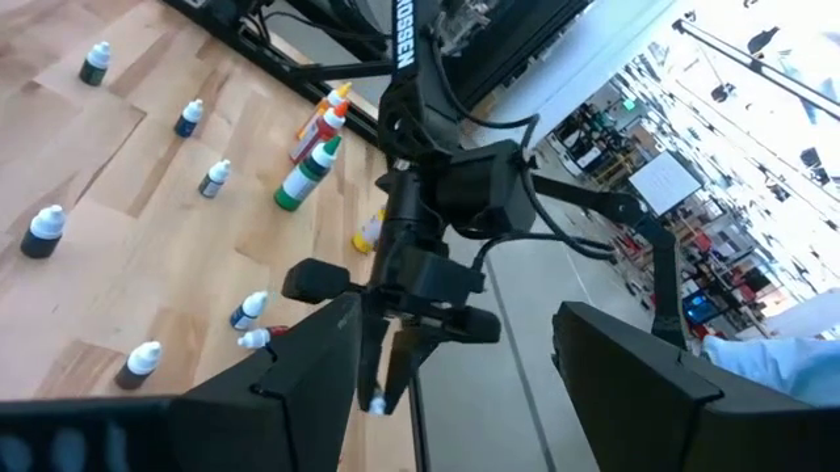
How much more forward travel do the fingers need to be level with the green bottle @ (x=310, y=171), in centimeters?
About 38.9cm
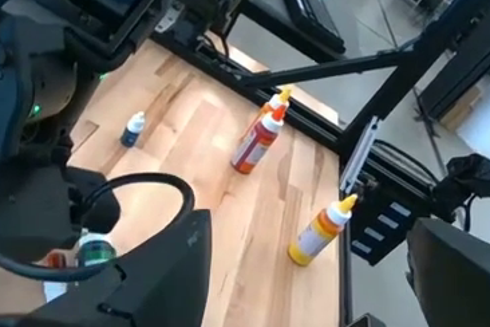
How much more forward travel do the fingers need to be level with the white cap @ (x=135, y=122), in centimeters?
About 39.8cm
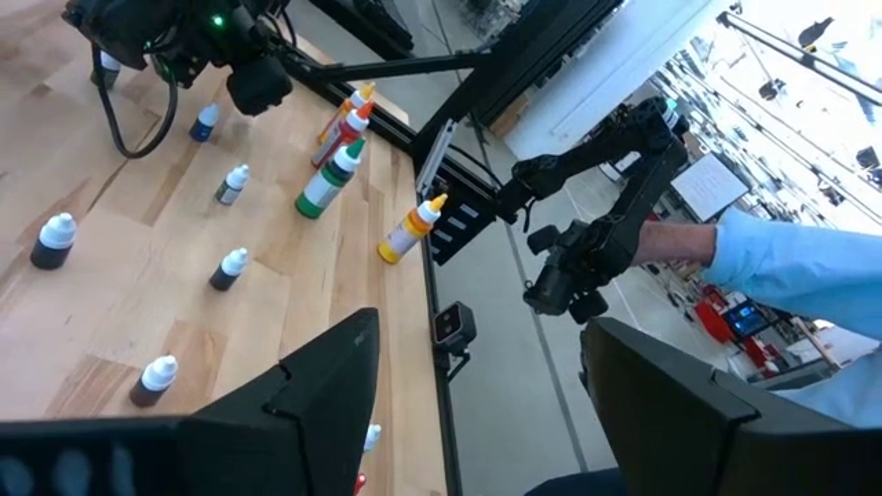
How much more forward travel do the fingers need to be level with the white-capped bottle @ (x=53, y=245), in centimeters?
About 17.7cm
